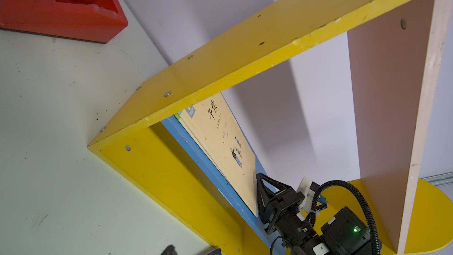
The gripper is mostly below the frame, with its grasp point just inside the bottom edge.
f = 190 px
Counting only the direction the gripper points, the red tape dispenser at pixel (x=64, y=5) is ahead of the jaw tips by 0.226m.
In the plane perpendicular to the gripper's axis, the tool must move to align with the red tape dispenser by 0.214m to the left and 0.129m up.
